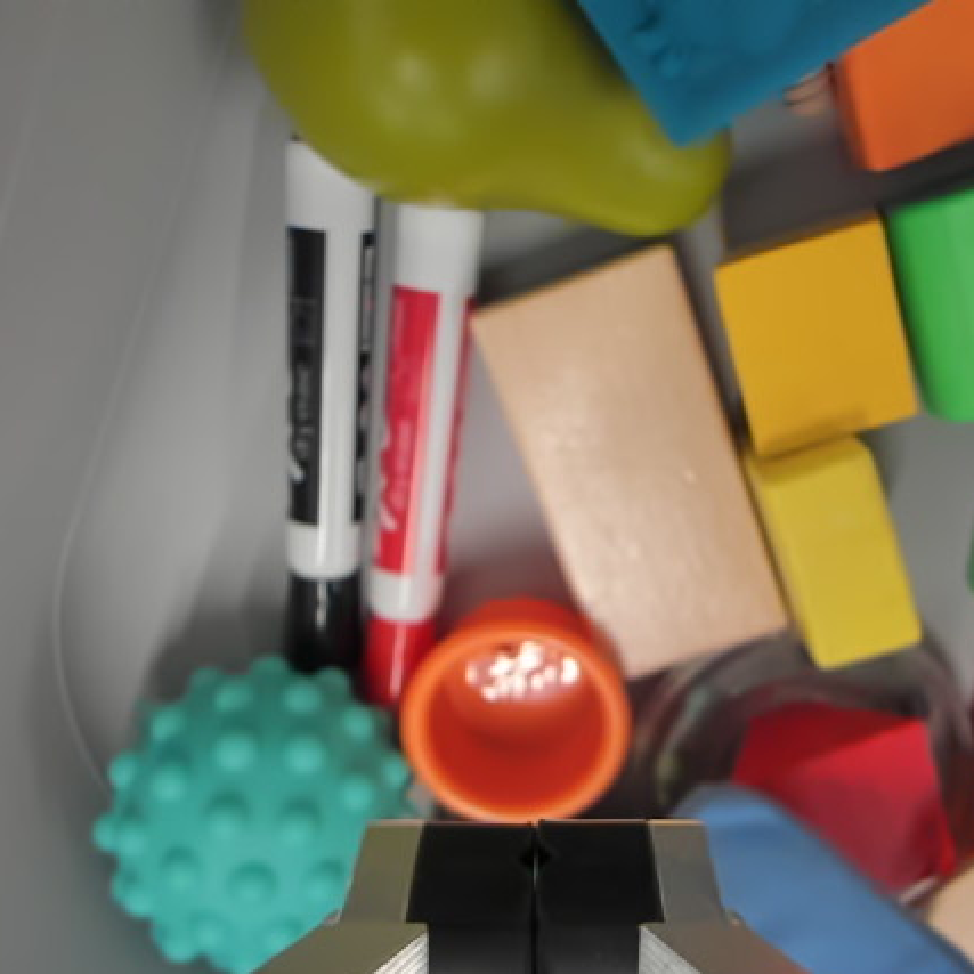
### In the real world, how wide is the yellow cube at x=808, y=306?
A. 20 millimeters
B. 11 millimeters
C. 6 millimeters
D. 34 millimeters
D

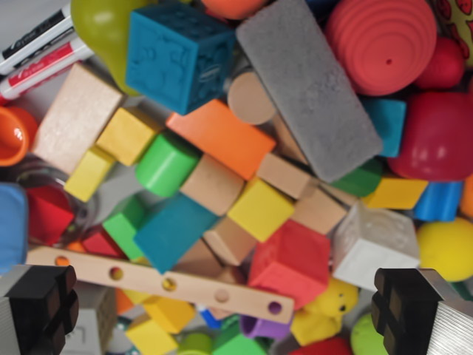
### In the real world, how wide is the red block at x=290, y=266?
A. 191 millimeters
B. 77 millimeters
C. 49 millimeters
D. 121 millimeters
B

